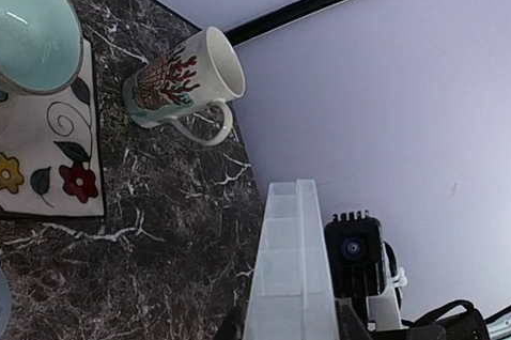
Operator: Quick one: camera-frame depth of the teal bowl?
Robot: Approx. 25.2 cm.
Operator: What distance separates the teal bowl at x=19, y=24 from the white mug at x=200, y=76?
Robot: Approx. 20.3 cm.
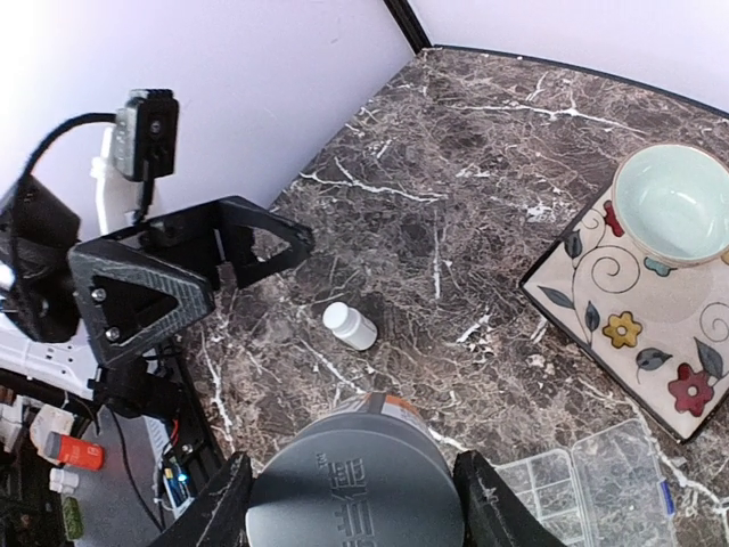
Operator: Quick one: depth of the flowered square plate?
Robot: Approx. 26.1 cm.
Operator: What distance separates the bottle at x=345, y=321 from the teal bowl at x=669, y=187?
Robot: Approx. 33.0 cm.
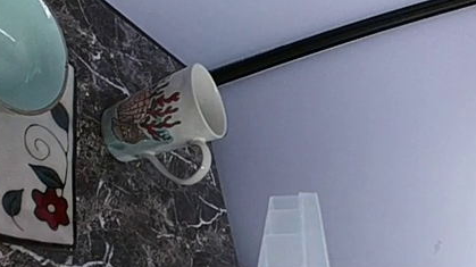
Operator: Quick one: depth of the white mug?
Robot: Approx. 41.9 cm.
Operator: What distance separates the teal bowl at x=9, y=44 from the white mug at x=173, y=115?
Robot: Approx. 19.4 cm.
